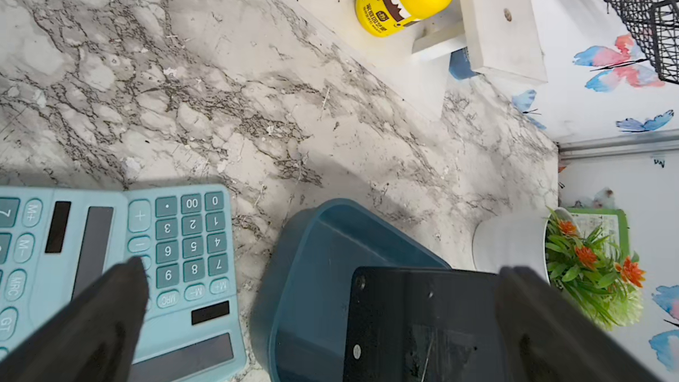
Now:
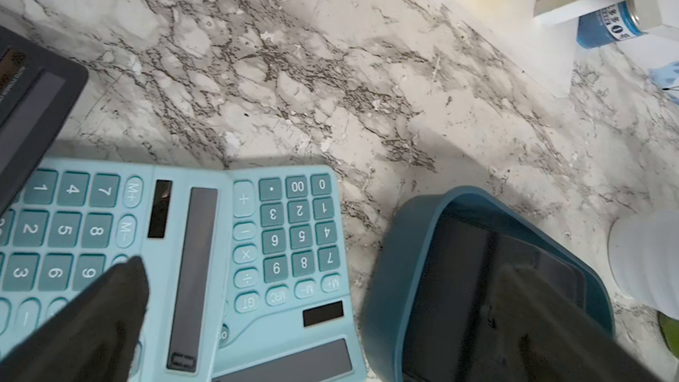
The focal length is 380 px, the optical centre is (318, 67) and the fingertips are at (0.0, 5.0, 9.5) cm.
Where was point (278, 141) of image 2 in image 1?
[176, 164]
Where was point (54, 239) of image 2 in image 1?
out of view
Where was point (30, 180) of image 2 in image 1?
out of view
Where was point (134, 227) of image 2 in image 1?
[32, 244]
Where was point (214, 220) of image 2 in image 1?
[109, 235]
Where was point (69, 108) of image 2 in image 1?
out of view
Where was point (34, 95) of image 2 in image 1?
out of view
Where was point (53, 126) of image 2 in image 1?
out of view
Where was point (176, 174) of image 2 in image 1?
[75, 196]
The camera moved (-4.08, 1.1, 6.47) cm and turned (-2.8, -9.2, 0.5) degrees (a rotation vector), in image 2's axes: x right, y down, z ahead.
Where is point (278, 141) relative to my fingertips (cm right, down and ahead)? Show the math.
Same point in image 1: (176, 164)
Lens distortion: small
Without the rotation = (176, 164) rotated by (2.8, 9.2, -0.5) degrees = (244, 141)
Shift in x = 244 - 278 = -34 px
Pixels from centre = 244 - 318 = -74 px
Depth = (focal length · move right - pixels from centre · move ahead) / shift = (380 · (-4.08) - (-74) · 6.47) / (-34) = (-1550.4 - (-478.78)) / (-34) = -1071.62 / (-34) = 31.5 cm
Right of the camera ≈ -3.4 cm
Down from the camera ≈ 5.7 cm
Offset = (right, down, depth) - fingertips = (-3.4, 5.7, 31.5) - (0.0, 5.0, 9.5) = (-3.4, 0.7, 22.0) cm
Between the fingers? no
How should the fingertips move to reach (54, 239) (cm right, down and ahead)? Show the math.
Same point in image 1: out of view, so can't triangulate
Depth ≈ 21.8 cm
Right of the camera ≈ -15.2 cm
Down from the camera ≈ 9.2 cm
Offset = (right, down, depth) - fingertips = (-15.2, 9.2, 21.8) - (0.0, 5.0, 9.5) = (-15.2, 4.2, 12.3) cm
Between the fingers? no
